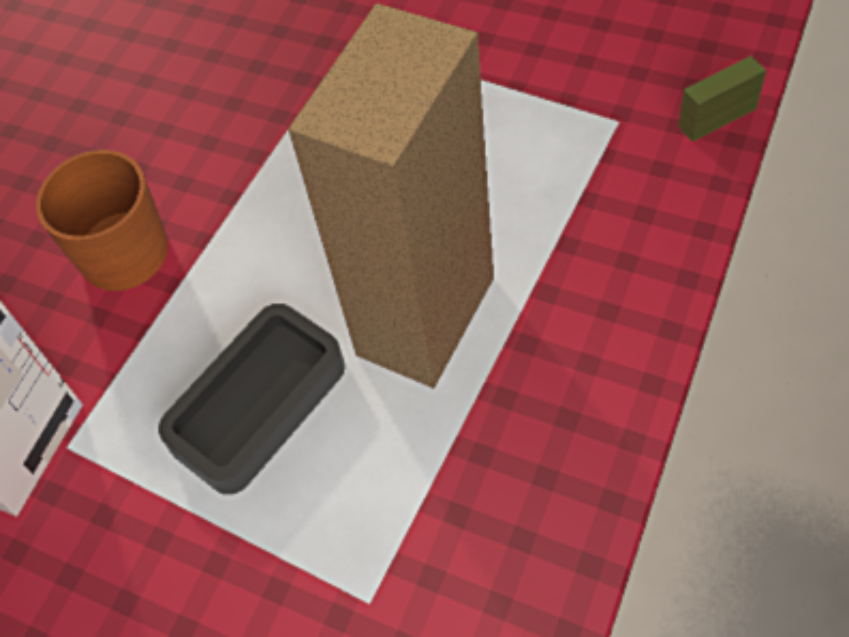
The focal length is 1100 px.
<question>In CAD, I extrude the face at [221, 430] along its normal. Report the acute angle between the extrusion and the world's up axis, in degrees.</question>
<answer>0°</answer>
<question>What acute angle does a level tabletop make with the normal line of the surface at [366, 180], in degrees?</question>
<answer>0°</answer>
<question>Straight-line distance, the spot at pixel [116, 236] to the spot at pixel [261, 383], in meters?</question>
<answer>0.14 m</answer>
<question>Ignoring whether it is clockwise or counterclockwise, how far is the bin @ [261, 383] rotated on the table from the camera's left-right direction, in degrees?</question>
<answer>52°</answer>
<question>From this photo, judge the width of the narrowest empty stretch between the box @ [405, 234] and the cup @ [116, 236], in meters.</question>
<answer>0.16 m</answer>
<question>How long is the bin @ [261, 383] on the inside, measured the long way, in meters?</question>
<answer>0.10 m</answer>
